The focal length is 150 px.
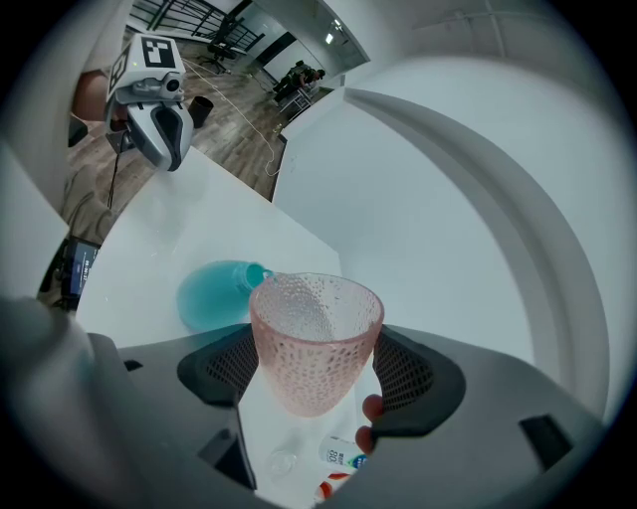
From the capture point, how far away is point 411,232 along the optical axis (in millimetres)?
540

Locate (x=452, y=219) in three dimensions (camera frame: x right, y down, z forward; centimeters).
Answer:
(51.3, -12.4, 44.8)

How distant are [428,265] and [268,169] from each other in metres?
2.045

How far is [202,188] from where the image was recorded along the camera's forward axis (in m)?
0.240

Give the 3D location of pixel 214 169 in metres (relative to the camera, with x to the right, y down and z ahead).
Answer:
(-0.228, -0.185, 0.274)

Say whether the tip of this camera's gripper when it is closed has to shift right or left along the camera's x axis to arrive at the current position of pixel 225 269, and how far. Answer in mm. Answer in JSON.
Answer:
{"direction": "left", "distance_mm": 78}

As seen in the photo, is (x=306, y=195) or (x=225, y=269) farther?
(x=306, y=195)

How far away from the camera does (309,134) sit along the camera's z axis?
1977mm

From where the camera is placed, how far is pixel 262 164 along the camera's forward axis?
1.736 m

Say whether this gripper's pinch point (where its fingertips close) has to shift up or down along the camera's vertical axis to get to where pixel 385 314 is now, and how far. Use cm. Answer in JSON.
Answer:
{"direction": "down", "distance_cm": 16.6}

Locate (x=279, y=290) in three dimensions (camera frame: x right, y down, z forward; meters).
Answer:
(-0.025, 0.026, 0.096)

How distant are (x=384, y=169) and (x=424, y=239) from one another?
0.505 m

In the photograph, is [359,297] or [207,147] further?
[207,147]

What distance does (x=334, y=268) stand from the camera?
0.575 meters

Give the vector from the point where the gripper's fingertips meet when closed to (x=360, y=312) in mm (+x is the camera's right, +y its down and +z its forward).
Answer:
(37, -12, -11)

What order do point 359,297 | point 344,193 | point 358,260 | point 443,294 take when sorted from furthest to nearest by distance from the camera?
point 344,193, point 358,260, point 443,294, point 359,297

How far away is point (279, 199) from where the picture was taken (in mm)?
1473

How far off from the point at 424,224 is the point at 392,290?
0.293 metres

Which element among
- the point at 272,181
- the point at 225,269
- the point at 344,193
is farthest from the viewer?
the point at 272,181

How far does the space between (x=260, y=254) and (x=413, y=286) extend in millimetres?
491

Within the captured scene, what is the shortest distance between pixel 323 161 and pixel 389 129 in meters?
0.617

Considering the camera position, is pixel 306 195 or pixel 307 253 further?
pixel 306 195

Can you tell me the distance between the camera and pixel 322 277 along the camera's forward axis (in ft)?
0.341

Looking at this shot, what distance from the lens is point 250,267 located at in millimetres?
123

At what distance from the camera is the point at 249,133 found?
1755mm

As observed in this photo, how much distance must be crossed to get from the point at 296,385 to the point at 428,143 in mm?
1104

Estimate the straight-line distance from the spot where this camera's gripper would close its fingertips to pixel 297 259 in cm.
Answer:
30.6
